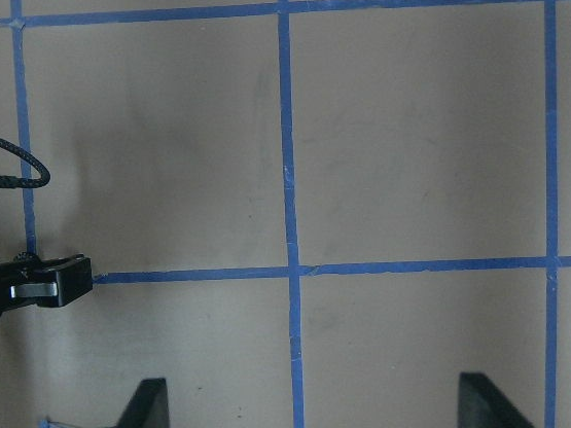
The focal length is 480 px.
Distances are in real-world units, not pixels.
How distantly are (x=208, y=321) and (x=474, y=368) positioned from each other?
0.256m

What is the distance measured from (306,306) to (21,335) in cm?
27.5

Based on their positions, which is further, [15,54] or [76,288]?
[15,54]

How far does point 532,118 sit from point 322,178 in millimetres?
196

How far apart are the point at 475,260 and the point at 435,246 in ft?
0.130

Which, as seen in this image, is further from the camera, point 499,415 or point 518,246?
point 518,246

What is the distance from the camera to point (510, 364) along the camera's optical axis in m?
0.455

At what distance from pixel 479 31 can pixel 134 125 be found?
0.323 metres

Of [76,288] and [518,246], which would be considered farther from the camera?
[518,246]

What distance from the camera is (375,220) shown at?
1.458 ft

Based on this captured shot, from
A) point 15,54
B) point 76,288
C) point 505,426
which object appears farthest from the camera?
point 15,54

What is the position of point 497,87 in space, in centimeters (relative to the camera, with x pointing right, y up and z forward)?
(19.1, 11.3, 43.4)

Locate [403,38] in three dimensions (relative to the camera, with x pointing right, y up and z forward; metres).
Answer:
(0.106, 0.157, 0.431)

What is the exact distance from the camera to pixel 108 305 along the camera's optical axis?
1.478 ft

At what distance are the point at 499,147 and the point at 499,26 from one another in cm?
10.8

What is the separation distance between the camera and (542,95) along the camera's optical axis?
43.5 cm

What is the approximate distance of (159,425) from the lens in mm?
135

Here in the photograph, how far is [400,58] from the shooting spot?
1.418ft

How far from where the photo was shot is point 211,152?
0.439m

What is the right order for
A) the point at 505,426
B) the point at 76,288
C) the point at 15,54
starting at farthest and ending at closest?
the point at 15,54
the point at 76,288
the point at 505,426

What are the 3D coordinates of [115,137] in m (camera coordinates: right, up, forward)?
(-0.156, 0.071, 0.437)

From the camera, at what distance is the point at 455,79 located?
434 mm

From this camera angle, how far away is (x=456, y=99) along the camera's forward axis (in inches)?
17.14
